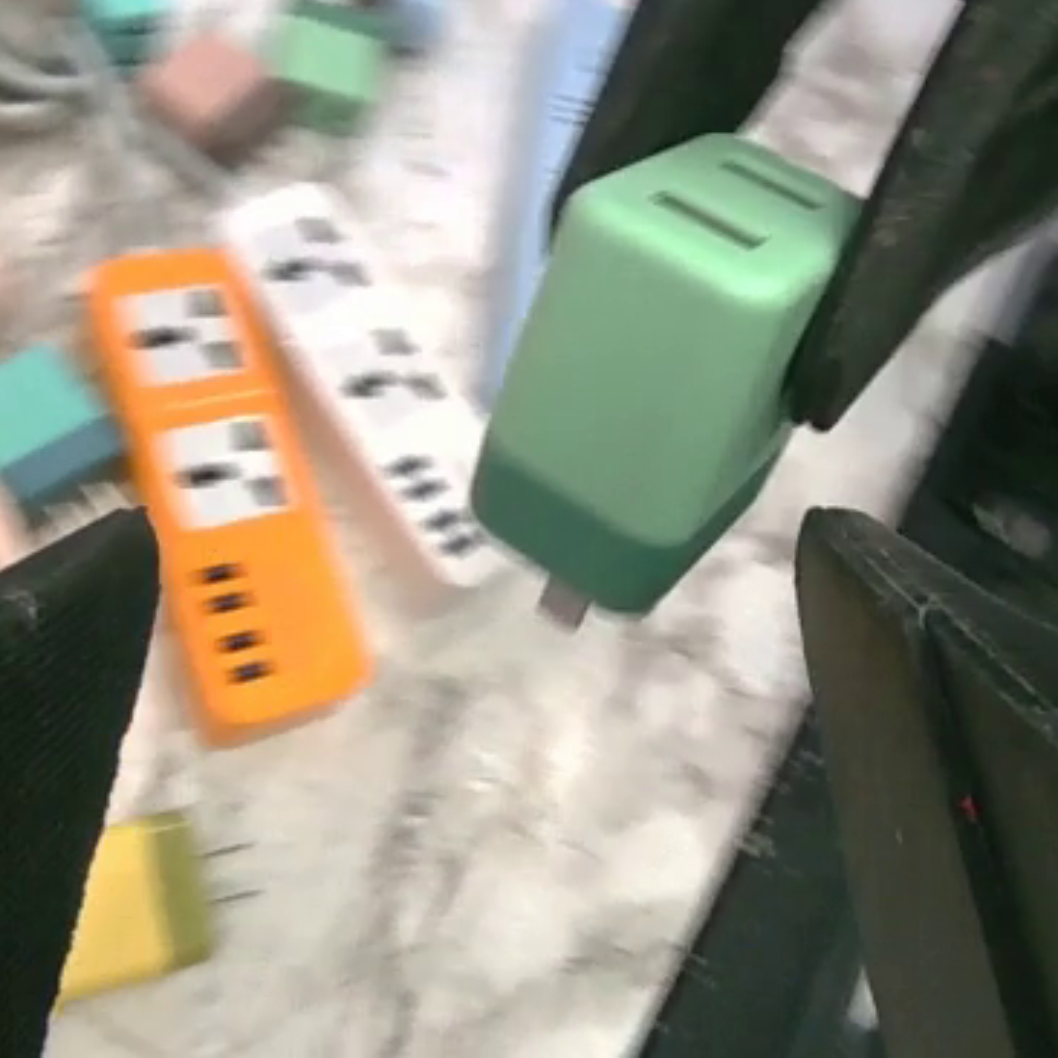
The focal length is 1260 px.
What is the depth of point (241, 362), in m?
0.413
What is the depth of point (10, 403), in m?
0.380
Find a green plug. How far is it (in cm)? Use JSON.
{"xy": [325, 53], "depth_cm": 49.5}
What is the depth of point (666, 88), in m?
0.146
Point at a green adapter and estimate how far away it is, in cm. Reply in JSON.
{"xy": [640, 414], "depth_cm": 13.1}
